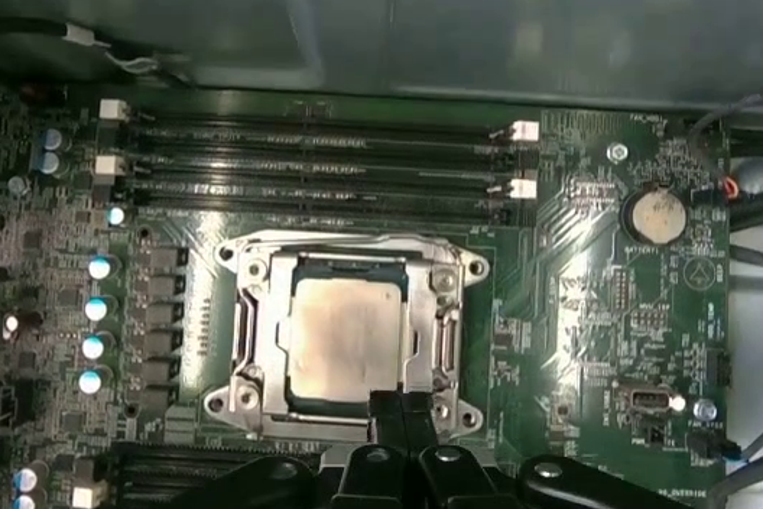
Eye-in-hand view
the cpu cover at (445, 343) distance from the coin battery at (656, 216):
91mm
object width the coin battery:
23mm
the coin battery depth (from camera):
211mm
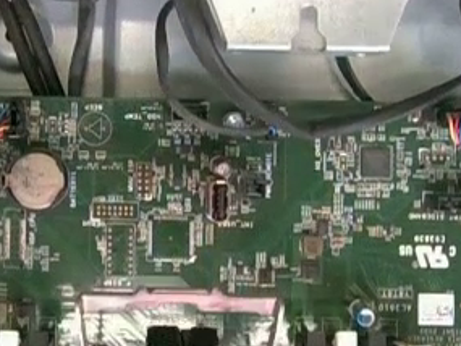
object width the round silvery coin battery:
20mm
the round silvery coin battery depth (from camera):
229mm
